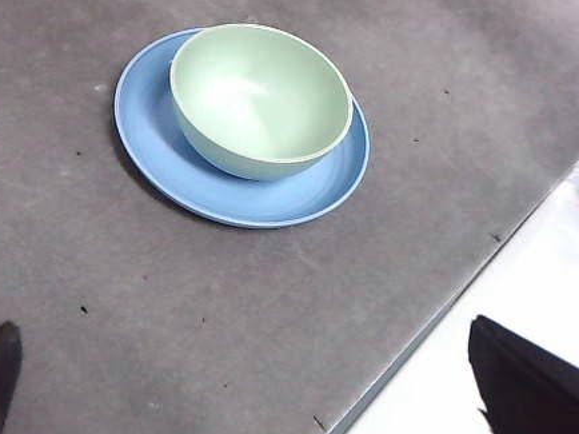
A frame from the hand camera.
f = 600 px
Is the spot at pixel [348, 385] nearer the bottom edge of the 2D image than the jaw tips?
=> yes
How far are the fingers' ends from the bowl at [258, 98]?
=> 0.398 m
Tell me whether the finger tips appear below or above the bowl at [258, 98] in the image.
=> below
